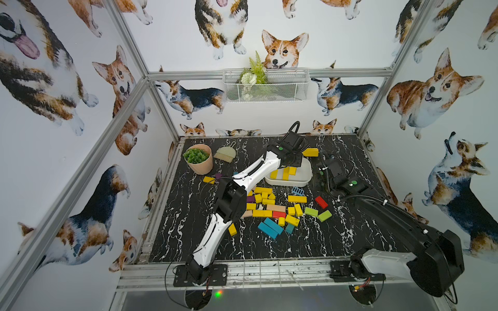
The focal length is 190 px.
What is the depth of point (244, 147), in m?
1.19
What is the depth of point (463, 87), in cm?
65.3
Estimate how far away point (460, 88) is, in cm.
66.5
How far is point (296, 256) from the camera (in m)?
0.80
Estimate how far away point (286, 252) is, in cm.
80.8
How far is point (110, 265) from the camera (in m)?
0.71
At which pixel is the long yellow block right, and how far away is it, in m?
(291, 199), 0.954 m
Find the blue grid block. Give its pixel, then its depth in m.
(298, 192), 0.970 m
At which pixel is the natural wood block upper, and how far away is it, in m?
(278, 208), 0.923 m
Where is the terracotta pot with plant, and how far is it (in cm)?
(199, 158), 96.9 cm
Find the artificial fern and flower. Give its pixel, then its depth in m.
(256, 73), 0.834 m
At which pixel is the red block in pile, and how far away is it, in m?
(276, 214), 0.900 m
